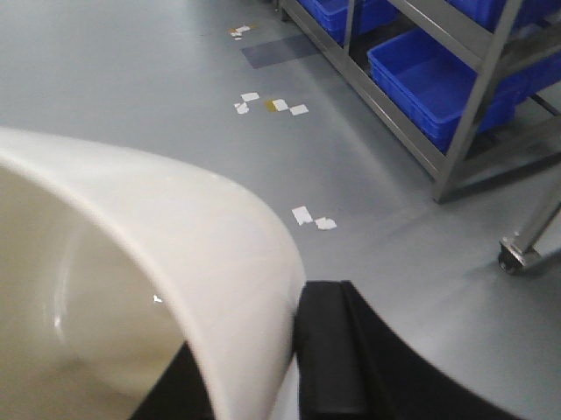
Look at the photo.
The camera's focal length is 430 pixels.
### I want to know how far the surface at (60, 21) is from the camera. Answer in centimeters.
Looks like 213.5 cm.

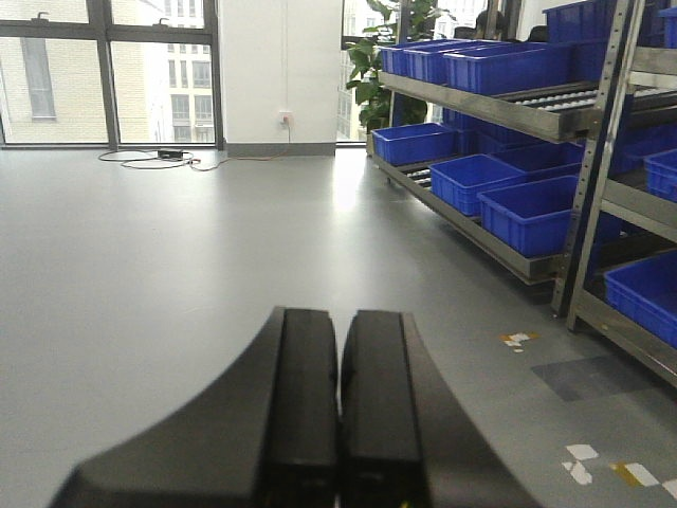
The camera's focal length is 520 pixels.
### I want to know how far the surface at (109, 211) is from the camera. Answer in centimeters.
Looks like 281.0 cm.

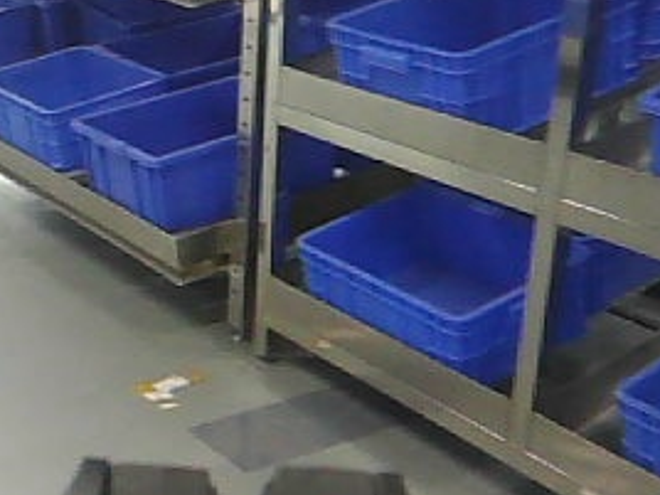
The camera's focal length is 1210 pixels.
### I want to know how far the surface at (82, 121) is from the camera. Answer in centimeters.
Looks like 238.2 cm.

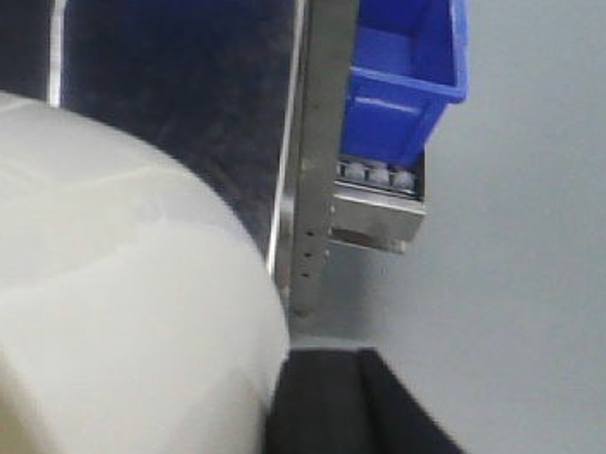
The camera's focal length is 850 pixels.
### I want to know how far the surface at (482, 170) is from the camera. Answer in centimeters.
Looks like 147.5 cm.

